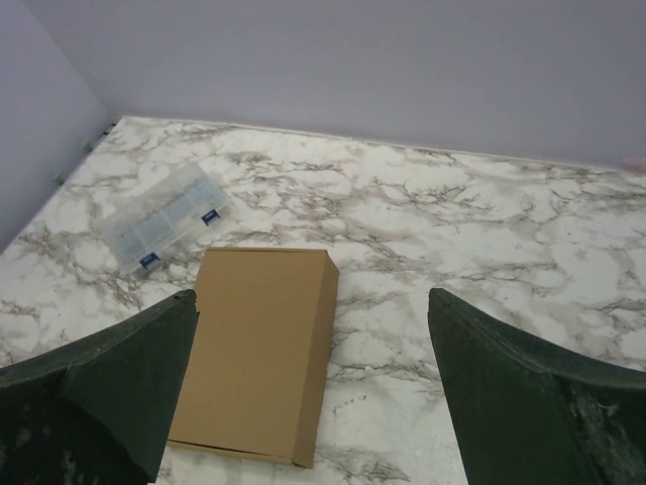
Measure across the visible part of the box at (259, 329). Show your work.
Physical span ~ 25.9 cm
Edges: (239, 457), (272, 249)
Span in the image = sqrt((272 - 239)**2 + (457 - 249)**2) = 211 px
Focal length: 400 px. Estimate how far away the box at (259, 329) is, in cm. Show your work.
Distance from the camera = focal length * physical span / span in the image = 400 * 25.9 / 211 = 49.1 cm
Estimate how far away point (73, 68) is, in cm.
86.3
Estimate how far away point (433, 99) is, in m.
0.619
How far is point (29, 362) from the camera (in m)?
0.083
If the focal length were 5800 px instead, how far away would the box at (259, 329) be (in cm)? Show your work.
Distance from the camera = focal length * physical span / span in the image = 5800 * 25.9 / 211 = 711.9 cm
